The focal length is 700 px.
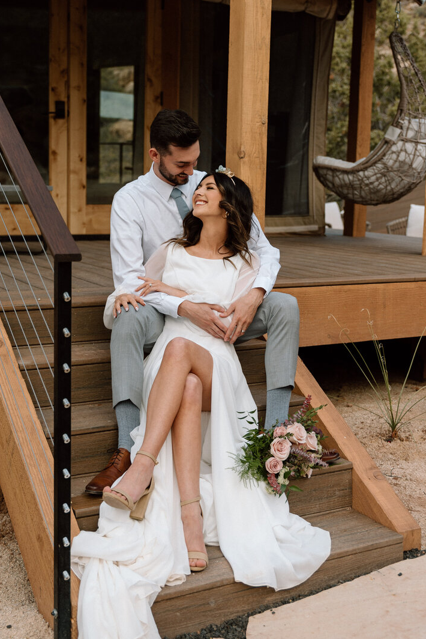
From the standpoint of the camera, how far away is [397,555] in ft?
7.83

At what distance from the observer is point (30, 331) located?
2.77 meters

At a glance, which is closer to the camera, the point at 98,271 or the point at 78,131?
the point at 98,271

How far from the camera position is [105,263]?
412 cm

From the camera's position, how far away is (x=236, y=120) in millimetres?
3225

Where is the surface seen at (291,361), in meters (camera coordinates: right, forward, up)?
(0.28, 2.53, -0.15)

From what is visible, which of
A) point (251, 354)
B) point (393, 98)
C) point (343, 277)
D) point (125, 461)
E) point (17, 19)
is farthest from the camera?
point (393, 98)

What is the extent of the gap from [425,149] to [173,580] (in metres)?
3.83

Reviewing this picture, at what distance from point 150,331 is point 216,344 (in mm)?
246

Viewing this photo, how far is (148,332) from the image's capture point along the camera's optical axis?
99.9 inches

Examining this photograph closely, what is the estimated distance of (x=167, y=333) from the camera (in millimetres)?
2542

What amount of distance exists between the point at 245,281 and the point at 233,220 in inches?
9.4

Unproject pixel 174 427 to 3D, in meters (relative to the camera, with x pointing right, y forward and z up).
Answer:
(-0.12, 2.25, -0.35)

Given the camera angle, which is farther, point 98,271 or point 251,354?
point 98,271

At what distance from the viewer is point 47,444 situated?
7.26 feet

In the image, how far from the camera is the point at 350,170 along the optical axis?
512cm

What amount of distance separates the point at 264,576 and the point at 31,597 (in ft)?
2.46

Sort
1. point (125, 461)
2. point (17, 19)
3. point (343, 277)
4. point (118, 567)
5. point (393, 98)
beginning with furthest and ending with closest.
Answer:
point (393, 98) → point (17, 19) → point (343, 277) → point (125, 461) → point (118, 567)

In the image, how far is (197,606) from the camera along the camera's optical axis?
2.03 meters

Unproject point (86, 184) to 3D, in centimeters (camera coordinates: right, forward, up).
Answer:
(-98, 544, 105)

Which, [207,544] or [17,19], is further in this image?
[17,19]

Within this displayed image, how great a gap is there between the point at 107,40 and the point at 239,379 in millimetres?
3739

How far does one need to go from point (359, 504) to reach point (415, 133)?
315 cm
